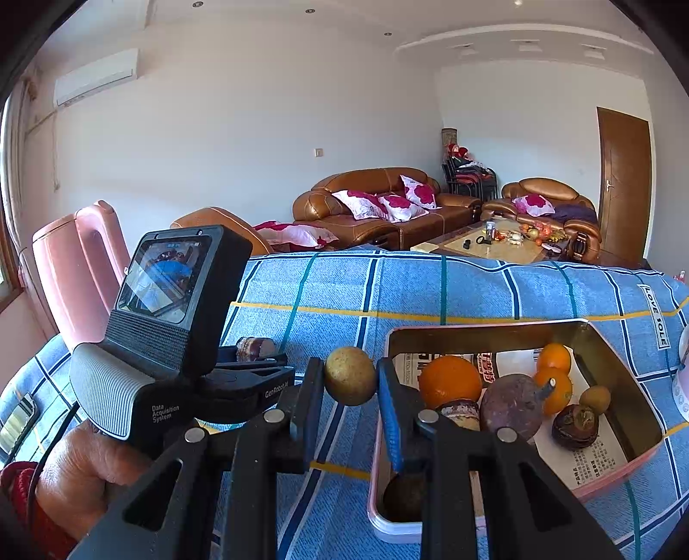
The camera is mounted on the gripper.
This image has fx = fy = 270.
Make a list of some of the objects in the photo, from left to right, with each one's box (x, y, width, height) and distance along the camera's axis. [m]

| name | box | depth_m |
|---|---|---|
| pink floral pillow | [254, 221, 84, 28] | 1.345 |
| brown leather sofa | [292, 168, 189, 82] | 2.244 |
| pink floral pillow | [332, 190, 56, 30] | 2.110 |
| pink floral pillow | [378, 195, 50, 28] | 2.294 |
| pink floral pillow | [400, 175, 38, 34] | 2.734 |
| wooden coffee table | [411, 217, 157, 47] | 1.472 |
| orange fruit | [418, 355, 64, 53] | 0.166 |
| pink floral pillow | [512, 193, 43, 24] | 2.425 |
| orange fruit | [533, 367, 40, 49] | 0.133 |
| orange fruit | [537, 343, 34, 32] | 0.166 |

